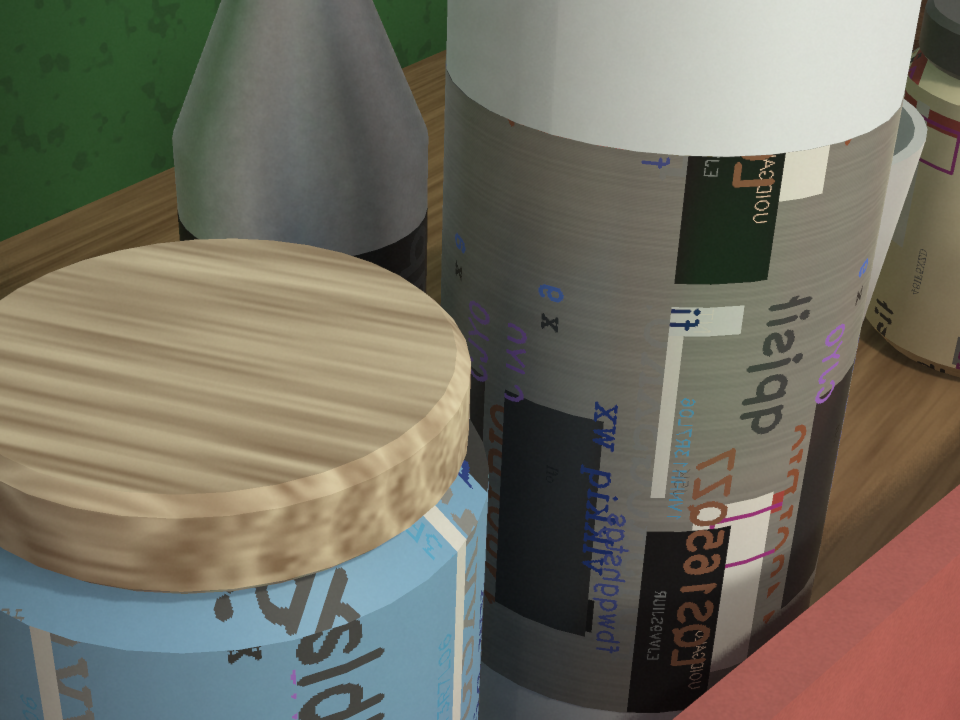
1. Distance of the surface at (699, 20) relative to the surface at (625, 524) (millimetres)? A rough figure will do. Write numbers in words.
Eighty-eight millimetres
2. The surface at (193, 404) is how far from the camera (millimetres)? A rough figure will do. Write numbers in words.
One hundred ninety-two millimetres
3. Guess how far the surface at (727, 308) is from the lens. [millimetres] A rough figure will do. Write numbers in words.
Two hundred thirty-one millimetres
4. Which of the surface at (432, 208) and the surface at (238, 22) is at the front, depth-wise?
The surface at (238, 22)
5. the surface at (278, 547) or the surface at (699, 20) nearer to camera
The surface at (278, 547)
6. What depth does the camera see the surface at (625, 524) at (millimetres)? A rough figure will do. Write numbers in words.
Two hundred fifty-two millimetres
